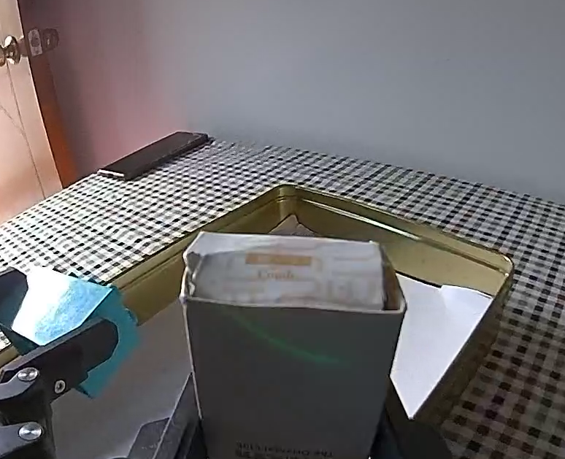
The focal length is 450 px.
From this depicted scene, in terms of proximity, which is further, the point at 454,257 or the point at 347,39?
the point at 347,39

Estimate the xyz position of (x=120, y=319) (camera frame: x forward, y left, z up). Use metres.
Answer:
(0.176, 0.068, -0.037)

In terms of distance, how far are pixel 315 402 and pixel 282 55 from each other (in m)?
0.547

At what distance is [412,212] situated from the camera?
16.32 inches

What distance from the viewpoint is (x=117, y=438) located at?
21.0 cm

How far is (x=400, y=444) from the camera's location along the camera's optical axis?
80 millimetres

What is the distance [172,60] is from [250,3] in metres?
0.191

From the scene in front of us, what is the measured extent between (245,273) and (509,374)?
0.221 m

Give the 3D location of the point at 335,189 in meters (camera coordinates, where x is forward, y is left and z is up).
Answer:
(0.473, -0.056, 0.043)

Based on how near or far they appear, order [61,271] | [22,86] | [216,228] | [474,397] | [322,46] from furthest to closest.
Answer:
[22,86]
[322,46]
[61,271]
[216,228]
[474,397]

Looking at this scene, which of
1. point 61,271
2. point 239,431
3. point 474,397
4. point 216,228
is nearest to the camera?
point 239,431

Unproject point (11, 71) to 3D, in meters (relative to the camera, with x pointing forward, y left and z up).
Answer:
(0.788, 0.574, 0.350)

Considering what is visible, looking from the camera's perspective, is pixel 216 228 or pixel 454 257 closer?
pixel 454 257

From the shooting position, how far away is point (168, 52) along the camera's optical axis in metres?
0.682

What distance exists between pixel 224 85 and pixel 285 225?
0.362 meters

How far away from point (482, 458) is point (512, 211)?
0.933 ft

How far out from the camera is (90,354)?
154 mm

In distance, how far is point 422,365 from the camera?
0.240 meters

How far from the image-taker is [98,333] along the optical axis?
0.519 feet

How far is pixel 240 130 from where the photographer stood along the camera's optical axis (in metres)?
0.666

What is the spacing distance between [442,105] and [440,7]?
0.366 feet

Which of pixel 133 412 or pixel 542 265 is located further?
pixel 542 265

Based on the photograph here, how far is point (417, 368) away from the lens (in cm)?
23.8
